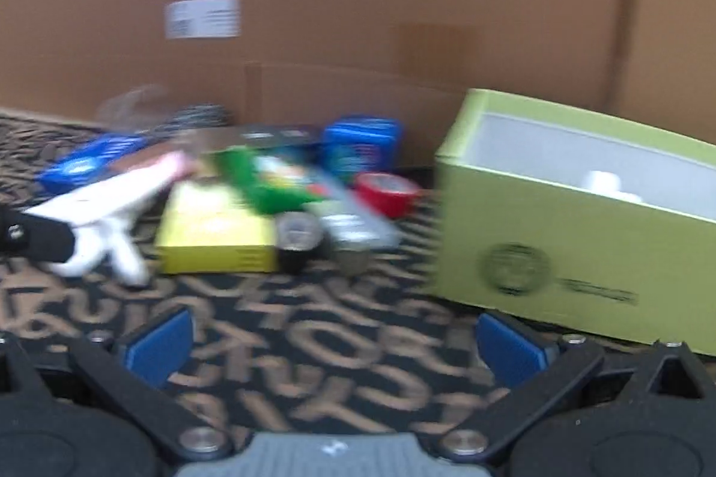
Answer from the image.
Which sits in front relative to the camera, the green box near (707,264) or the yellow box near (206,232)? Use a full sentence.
Looking at the green box near (707,264) and the yellow box near (206,232), what sits nearer the lens is the green box.
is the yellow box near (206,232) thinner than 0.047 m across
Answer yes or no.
No
